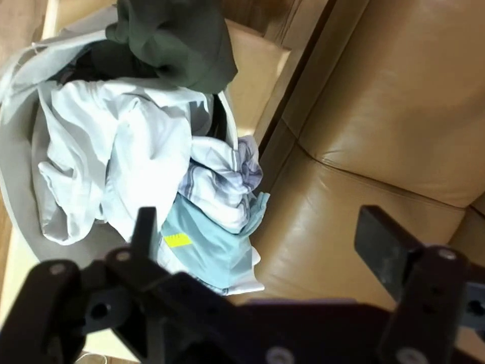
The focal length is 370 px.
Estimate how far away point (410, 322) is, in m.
0.080
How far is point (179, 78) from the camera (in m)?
0.468
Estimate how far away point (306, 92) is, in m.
1.056
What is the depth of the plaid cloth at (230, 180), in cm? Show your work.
Physical size ≈ 10.0 cm
Opposite edges: (188, 169), (255, 188)
Apparent size = √((255 - 188)² + (188 - 169)²) = 70 px
Distance = focal length × physical size / apparent size = 370 × 10.0 / 70 = 52.9 cm
